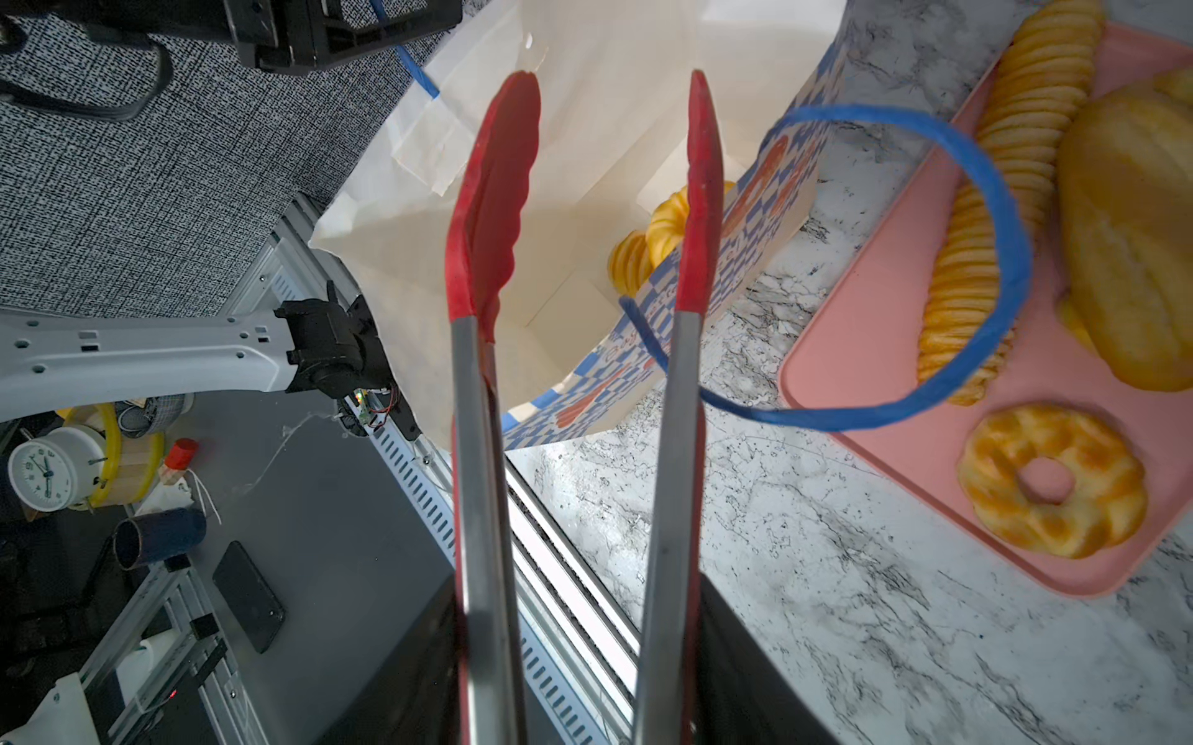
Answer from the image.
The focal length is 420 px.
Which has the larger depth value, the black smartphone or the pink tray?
The black smartphone
